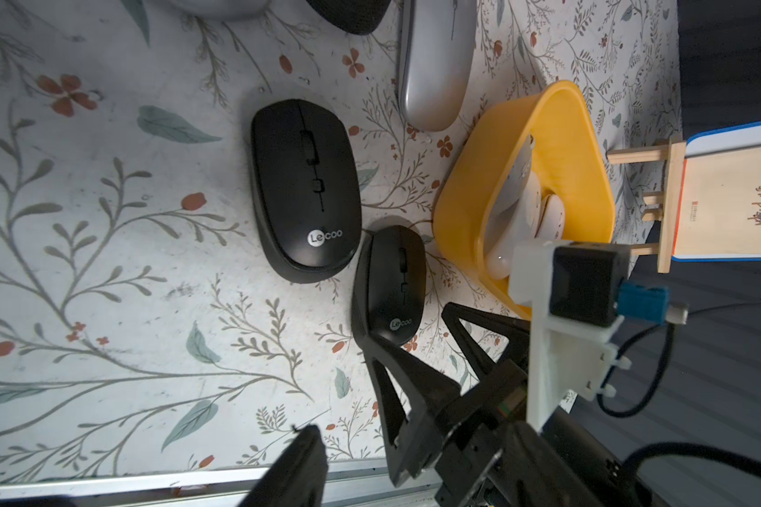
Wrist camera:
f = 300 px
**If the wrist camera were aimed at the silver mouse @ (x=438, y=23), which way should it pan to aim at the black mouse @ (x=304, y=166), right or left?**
Left

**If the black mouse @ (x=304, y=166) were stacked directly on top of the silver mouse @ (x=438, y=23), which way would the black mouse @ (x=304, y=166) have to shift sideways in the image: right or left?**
Right

